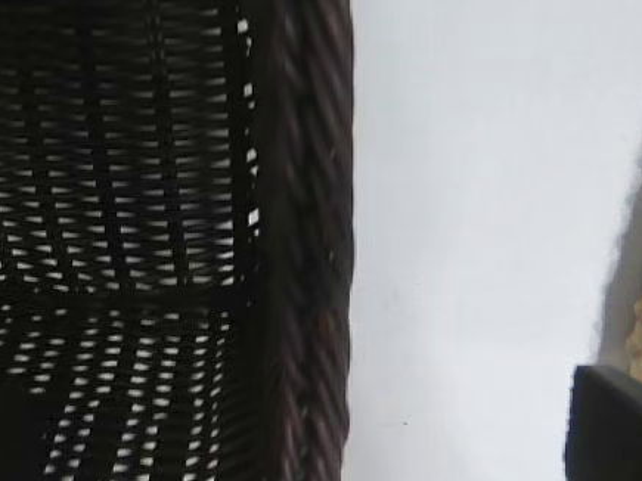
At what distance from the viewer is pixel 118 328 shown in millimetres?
283

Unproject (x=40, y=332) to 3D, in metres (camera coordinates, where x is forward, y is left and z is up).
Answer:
(0.282, 0.105, -0.035)

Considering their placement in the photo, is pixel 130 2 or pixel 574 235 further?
pixel 574 235

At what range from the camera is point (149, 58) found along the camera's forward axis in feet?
0.835

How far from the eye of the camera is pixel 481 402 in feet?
0.997

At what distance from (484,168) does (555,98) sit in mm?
36

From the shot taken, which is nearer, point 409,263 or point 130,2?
point 130,2

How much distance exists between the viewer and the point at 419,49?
29.0cm

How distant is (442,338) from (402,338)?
0.61 inches

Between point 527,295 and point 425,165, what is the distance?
0.064 metres

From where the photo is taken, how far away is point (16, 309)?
0.287 m

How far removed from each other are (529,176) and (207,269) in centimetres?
12.6

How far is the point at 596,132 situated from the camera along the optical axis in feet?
0.941

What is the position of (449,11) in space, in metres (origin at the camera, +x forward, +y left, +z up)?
(0.287, -0.048, 0.086)

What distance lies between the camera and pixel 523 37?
28.6 centimetres

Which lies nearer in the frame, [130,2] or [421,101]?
[130,2]

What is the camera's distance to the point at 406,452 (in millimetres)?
310

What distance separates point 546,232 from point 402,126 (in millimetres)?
68

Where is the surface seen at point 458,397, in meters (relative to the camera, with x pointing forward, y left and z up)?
(0.305, -0.054, -0.062)

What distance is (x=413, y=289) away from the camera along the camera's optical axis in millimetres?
301

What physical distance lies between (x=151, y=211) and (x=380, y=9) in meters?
0.116
